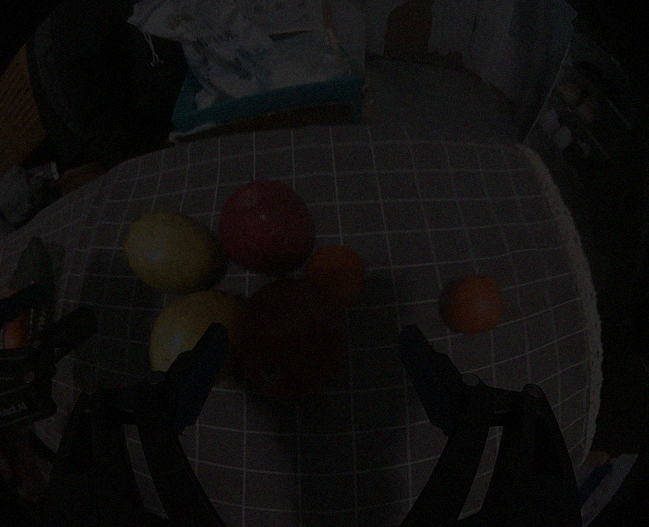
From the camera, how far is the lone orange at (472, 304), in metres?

0.144 m

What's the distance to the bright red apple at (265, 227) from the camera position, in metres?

0.155 m

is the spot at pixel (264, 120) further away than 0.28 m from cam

yep

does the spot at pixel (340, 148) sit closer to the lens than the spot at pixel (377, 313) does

nope

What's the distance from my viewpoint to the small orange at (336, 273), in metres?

0.162 m

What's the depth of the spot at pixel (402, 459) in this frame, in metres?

0.132 m

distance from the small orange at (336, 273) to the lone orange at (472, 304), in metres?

0.098 m

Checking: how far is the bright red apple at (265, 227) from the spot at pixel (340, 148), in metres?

0.133 m

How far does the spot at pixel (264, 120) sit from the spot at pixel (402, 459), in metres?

0.491 m

